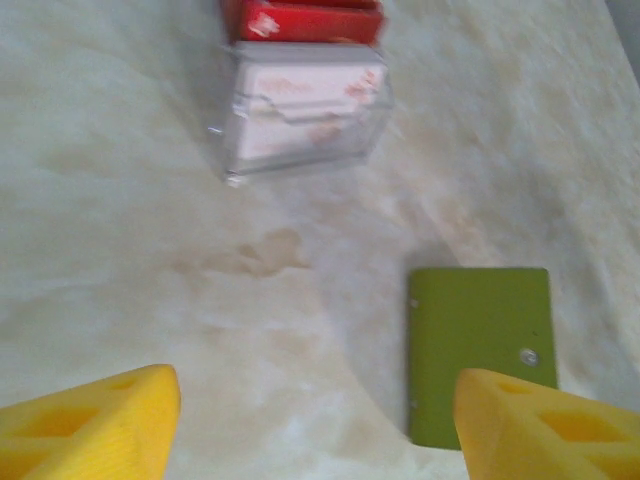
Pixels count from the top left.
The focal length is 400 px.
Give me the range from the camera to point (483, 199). 13in.
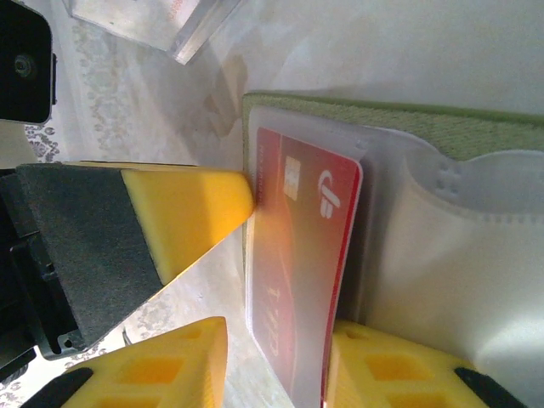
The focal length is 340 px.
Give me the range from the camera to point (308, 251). 4in.
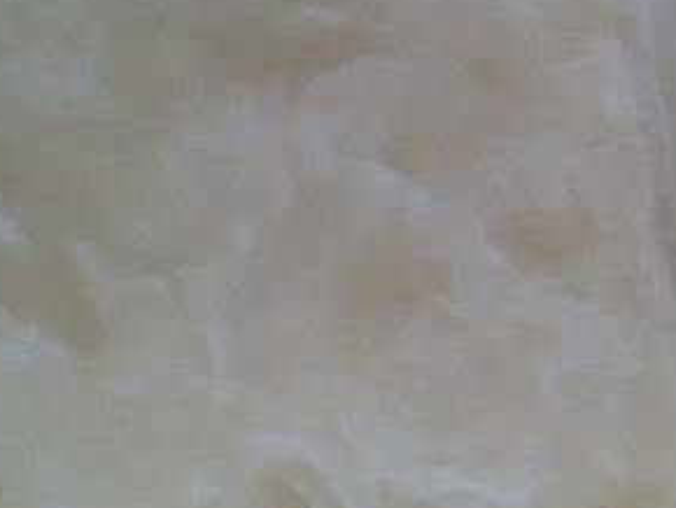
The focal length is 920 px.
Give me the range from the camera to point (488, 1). 9in.
